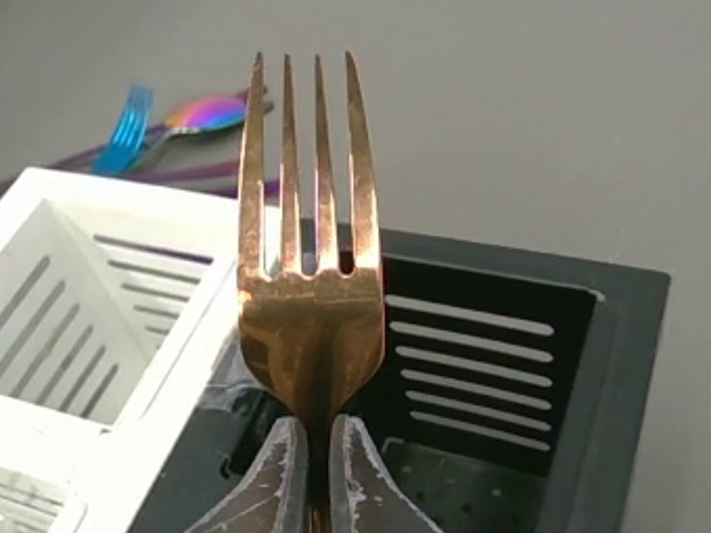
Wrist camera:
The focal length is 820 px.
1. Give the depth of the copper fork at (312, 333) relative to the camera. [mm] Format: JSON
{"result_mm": 130}
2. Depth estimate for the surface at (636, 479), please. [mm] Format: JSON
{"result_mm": 311}
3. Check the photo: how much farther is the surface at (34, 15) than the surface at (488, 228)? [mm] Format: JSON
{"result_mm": 230}
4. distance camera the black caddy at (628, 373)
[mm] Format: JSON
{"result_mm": 194}
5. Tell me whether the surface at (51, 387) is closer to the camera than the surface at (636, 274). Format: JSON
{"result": false}
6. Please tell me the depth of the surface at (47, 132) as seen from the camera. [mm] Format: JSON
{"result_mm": 533}
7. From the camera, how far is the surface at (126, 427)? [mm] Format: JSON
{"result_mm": 207}
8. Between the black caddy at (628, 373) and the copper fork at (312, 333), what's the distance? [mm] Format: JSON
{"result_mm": 97}
